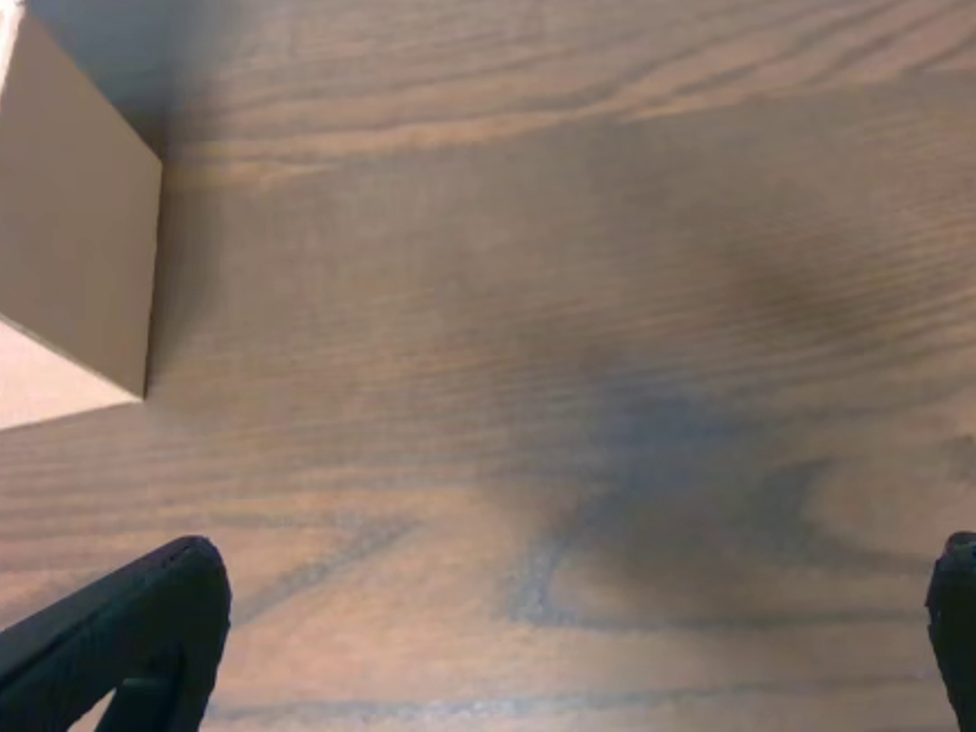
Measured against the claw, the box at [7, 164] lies left.
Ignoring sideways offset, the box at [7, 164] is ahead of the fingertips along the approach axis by 18.2 centimeters.
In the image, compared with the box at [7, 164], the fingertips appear lower.
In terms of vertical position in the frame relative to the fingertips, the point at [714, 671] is further down.
